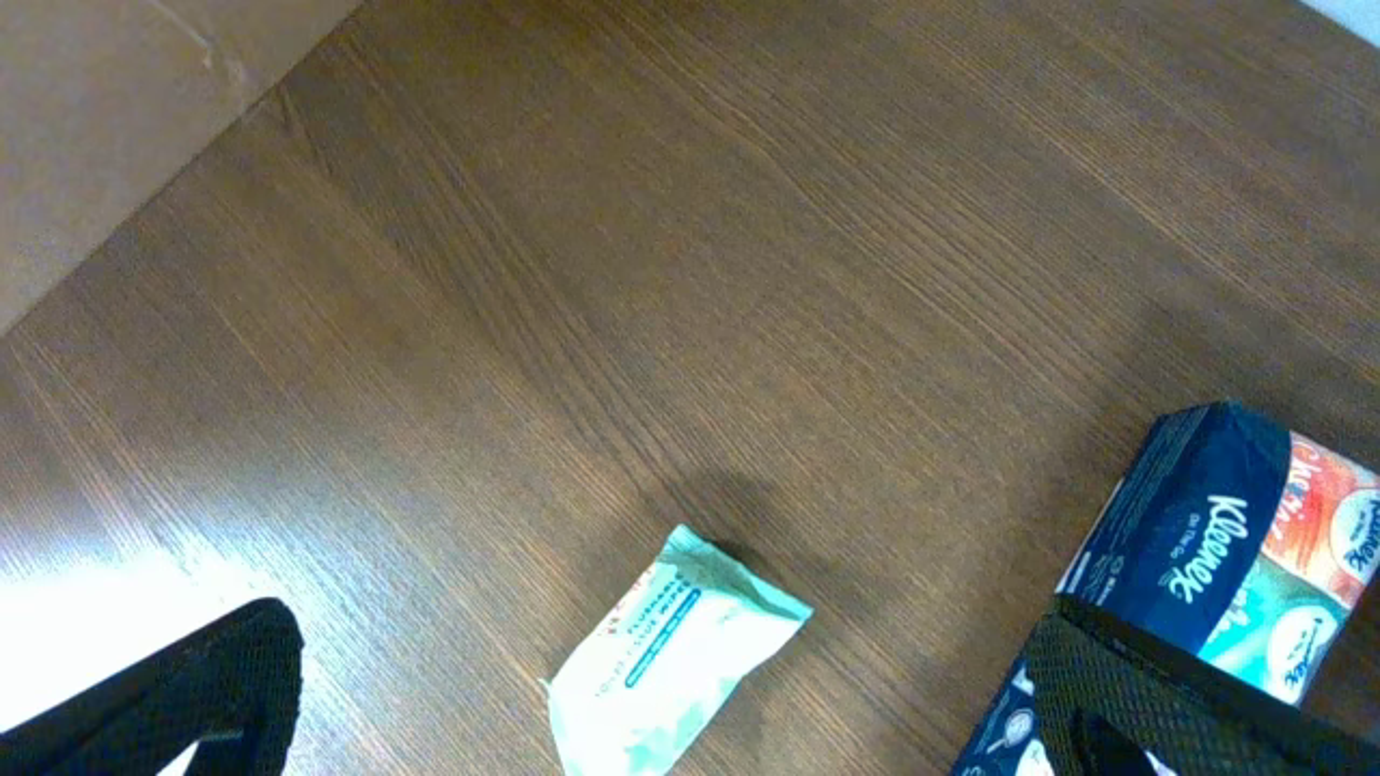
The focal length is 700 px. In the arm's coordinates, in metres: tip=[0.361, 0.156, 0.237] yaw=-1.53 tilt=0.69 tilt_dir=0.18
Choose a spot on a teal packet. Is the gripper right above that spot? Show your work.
Teal packet: at (701, 621)
Spot straight below the gripper: (742, 580)
Error right in the picture ≈ -0.017 m
Error up in the picture ≈ -0.017 m
Picture right, in the arm's axes = (cos(yaw), sin(yaw)) = (cos(-1.53), sin(-1.53)) = (0.041, -0.999)
Picture up, in the arm's axes = (-sin(yaw), cos(yaw)) = (0.999, 0.041)
Move = error right × picture right + error up × picture up = -0.017 × (0.041, -0.999) + (-0.017) × (0.999, 0.041) = (-0.018, 0.016) m
New position = tip + move = (0.361, 0.156) + (-0.018, 0.016) = (0.343, 0.172) m
Length of the move = √((-0.018)² + 0.016²) = 0.024 m
Lined up (within 0.02 m)? 0.024 ≥ 0.02, so no
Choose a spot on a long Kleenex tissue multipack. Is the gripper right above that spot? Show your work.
Long Kleenex tissue multipack: at (1230, 557)
Spot straight below the gripper: (742, 580)
Error right in the picture ≈ 0.182 m
Error up in the picture ≈ 0.011 m
Picture right, in the arm's axes = (cos(yaw), sin(yaw)) = (cos(-1.53), sin(-1.53)) = (0.041, -0.999)
Picture up, in the arm's axes = (-sin(yaw), cos(yaw)) = (0.999, 0.041)
Move = error right × picture right + error up × picture up = 0.182 × (0.041, -0.999) + 0.011 × (0.999, 0.041) = (0.018, -0.181) m
New position = tip + move = (0.361, 0.156) + (0.018, -0.181) = (0.379, -0.025) m
Length of the move = √(0.018² + (-0.181)²) = 0.182 m
Lined up (within 0.02 m)? 0.182 ≥ 0.02, so no
